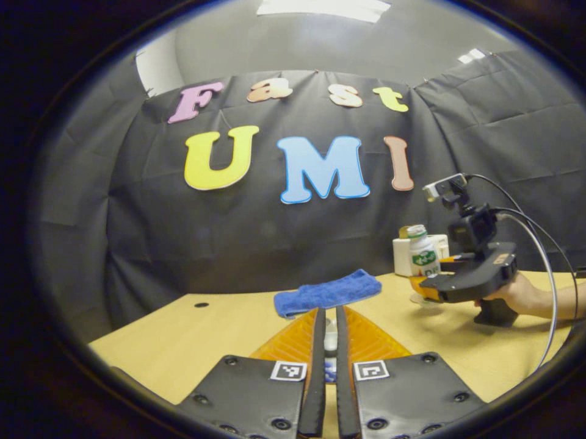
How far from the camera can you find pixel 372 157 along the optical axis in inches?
31.27

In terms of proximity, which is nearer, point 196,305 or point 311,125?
point 196,305

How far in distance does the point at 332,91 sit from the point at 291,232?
888mm

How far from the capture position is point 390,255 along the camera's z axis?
0.764 meters

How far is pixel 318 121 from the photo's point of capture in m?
0.810

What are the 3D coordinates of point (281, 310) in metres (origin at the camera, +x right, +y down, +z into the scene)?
(-0.043, 0.291, 0.510)

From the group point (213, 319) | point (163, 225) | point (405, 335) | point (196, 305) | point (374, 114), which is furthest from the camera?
point (374, 114)

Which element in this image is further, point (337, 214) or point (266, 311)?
point (337, 214)

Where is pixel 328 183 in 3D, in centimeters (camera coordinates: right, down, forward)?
(13.6, -16.5, 76.7)

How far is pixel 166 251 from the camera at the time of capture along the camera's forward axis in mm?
721

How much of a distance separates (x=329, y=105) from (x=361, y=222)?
68.7 centimetres

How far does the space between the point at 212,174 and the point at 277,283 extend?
0.566 metres

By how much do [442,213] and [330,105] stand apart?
2.771 feet

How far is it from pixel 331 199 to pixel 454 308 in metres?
0.614

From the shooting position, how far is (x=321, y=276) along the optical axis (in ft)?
2.467

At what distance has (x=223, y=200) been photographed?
74.7cm

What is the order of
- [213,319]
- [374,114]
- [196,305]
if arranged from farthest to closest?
[374,114], [196,305], [213,319]

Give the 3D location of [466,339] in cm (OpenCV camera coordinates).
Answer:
(28.8, 24.8, 17.1)

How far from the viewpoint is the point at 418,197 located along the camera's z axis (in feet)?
2.599

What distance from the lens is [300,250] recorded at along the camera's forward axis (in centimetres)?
75.2

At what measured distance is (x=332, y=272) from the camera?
0.753m

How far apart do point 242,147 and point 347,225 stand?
22.55 inches

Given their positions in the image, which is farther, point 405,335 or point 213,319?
point 213,319
